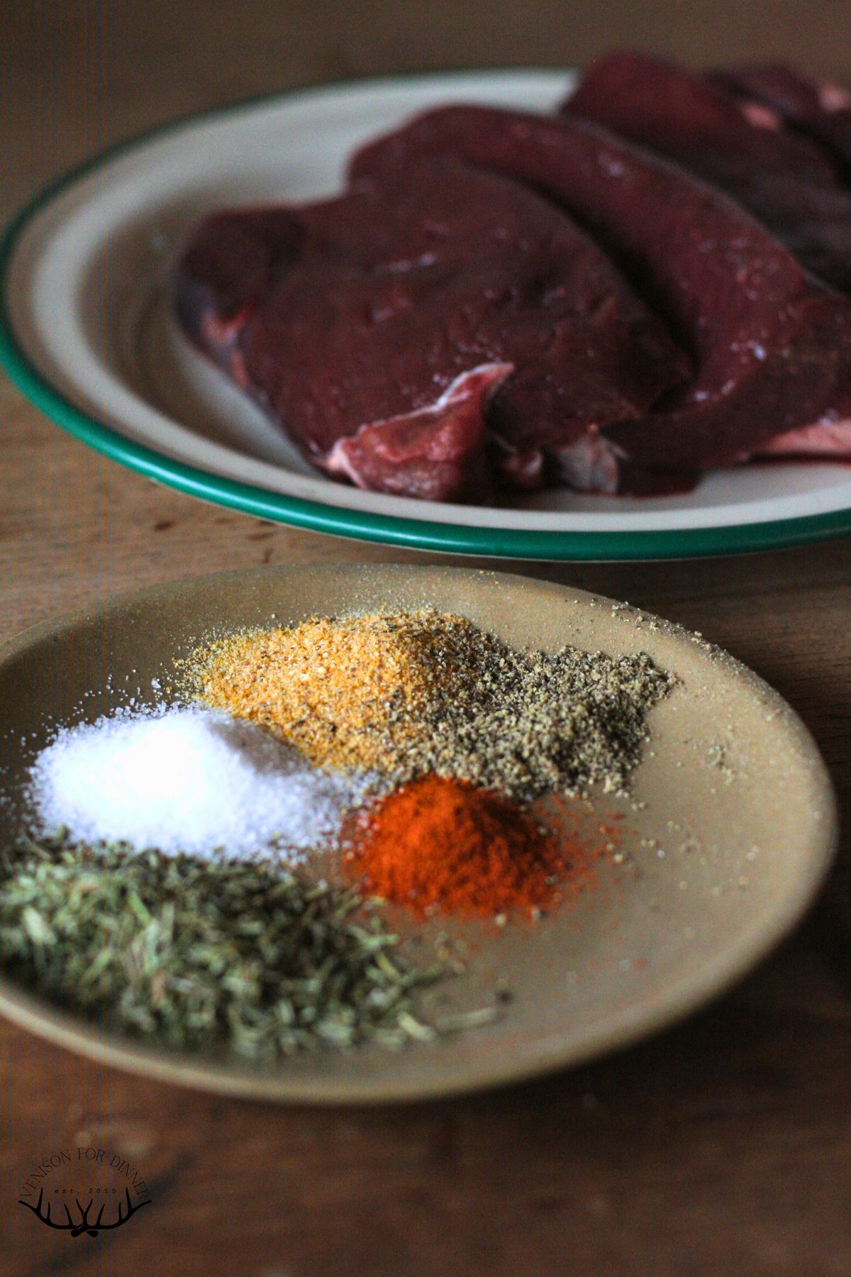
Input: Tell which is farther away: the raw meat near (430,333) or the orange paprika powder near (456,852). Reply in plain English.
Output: Looking at the raw meat near (430,333) and the orange paprika powder near (456,852), the one further back is the raw meat.
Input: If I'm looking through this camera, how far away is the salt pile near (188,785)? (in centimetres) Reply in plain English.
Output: From the lens, the salt pile near (188,785) is about 33.2 centimetres away.
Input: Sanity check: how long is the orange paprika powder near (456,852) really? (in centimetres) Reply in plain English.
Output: The overall length of the orange paprika powder near (456,852) works out to 3.6 centimetres.
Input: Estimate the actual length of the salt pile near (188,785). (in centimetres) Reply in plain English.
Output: The real-world length of the salt pile near (188,785) comes to approximately 5.7 centimetres.
